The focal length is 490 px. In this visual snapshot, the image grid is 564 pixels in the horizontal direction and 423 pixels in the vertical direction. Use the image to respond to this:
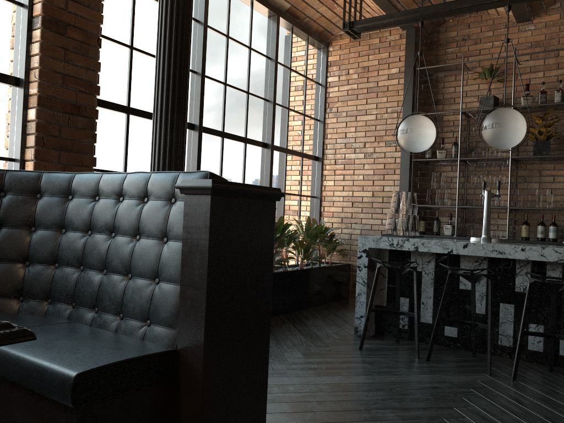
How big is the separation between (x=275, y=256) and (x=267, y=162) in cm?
131

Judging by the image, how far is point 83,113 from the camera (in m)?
3.57

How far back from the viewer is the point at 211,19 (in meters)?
4.97

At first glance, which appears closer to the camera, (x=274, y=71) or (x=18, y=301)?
(x=18, y=301)

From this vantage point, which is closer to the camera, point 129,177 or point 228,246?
point 228,246

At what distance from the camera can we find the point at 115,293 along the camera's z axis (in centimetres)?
214

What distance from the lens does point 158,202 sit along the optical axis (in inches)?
84.2

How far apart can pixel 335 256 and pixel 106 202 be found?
15.2ft

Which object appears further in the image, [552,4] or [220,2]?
[552,4]

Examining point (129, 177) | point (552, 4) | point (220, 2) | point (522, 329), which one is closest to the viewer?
point (129, 177)

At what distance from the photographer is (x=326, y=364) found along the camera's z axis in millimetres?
3451

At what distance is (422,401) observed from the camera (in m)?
2.83

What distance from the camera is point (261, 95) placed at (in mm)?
5702

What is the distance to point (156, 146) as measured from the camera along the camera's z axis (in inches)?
111

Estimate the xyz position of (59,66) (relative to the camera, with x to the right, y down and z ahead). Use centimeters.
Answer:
(-155, -101, 340)

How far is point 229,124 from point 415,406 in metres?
3.48

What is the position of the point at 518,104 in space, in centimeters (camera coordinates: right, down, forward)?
(281, -127, 582)

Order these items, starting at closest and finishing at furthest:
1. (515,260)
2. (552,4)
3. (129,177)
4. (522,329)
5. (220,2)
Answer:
(129,177), (522,329), (515,260), (220,2), (552,4)

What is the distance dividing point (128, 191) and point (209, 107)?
9.44 feet

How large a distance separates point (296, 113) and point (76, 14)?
130 inches

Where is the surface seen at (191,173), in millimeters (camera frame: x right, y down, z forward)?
(-386, -162, 2094)

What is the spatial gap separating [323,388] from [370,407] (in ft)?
1.20

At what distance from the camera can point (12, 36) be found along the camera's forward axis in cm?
333
